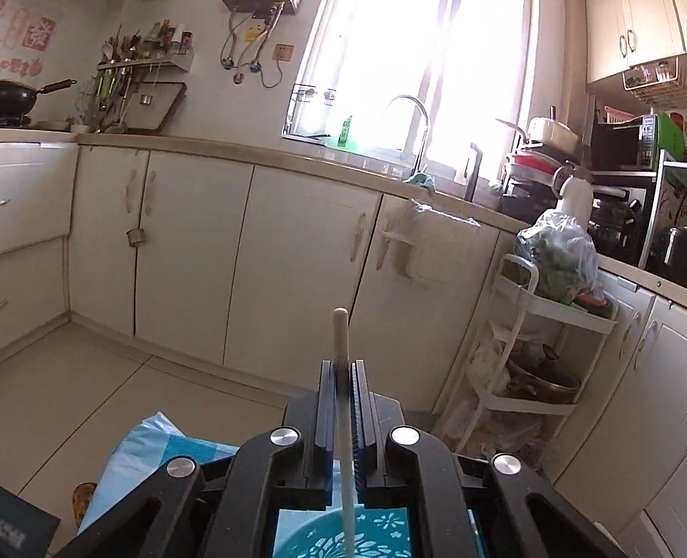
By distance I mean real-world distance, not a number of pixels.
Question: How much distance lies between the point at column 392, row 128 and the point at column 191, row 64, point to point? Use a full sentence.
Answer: In the real scene, the point at column 392, row 128 and the point at column 191, row 64 are separated by 1.03 m, point to point.

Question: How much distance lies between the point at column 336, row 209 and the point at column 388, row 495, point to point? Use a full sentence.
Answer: In the real scene, the point at column 336, row 209 and the point at column 388, row 495 are separated by 0.88 m, point to point.

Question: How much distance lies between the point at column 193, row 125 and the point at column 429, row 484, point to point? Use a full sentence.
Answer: In the real scene, the point at column 193, row 125 and the point at column 429, row 484 are separated by 1.64 m, point to point.

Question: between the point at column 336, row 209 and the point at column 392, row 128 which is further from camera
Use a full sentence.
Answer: Seen from the camera, of the point at column 336, row 209 and the point at column 392, row 128 the further one is the point at column 392, row 128.

